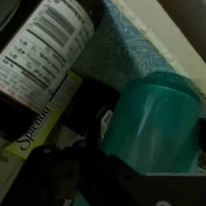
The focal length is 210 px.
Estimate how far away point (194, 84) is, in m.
0.160
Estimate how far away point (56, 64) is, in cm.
11.3
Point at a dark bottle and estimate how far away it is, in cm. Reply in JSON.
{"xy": [39, 54], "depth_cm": 10.6}
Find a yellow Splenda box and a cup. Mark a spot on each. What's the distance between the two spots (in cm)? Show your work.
Yellow Splenda box: at (39, 129), depth ≈ 32.4 cm
Cup: at (153, 129), depth ≈ 13.5 cm
Difference across the image ≈ 13.8 cm
Depth difference = 32.4 - 13.5 = 18.9 cm
Straight-line distance = sqrt(difference across the image^2 + depth difference^2) = sqrt(13.8^2 + 18.9^2) = 23.4 cm
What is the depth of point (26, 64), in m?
0.103
